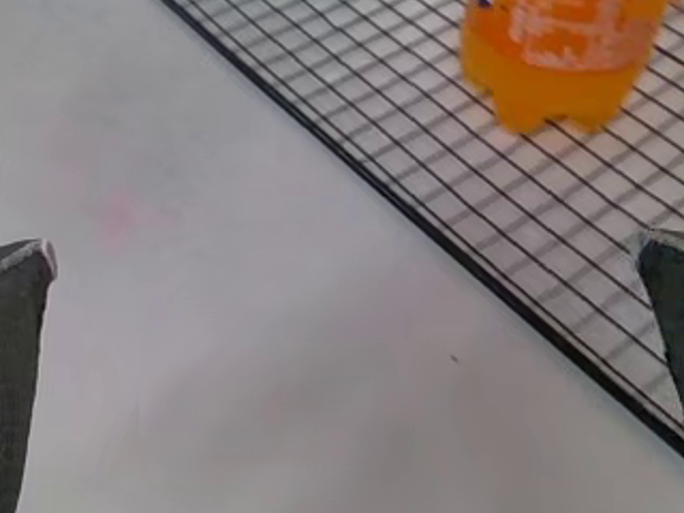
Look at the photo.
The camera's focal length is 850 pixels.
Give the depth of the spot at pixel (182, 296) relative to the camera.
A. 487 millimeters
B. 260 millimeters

B.

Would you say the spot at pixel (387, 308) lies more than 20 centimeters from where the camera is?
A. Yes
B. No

A.

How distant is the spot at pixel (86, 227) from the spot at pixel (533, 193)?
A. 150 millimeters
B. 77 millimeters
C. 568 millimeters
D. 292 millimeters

A.

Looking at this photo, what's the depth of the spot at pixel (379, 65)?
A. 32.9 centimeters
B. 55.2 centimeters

A.

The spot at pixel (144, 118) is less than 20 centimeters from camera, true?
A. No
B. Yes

A.

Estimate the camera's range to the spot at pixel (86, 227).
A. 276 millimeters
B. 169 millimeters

A.

